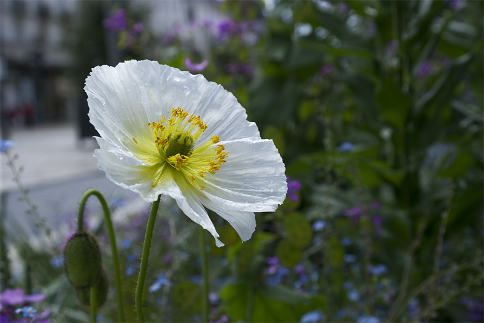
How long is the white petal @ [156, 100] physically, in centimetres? 6.2 cm
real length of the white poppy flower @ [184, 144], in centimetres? 8.0 cm
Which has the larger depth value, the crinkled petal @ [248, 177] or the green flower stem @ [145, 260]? the crinkled petal
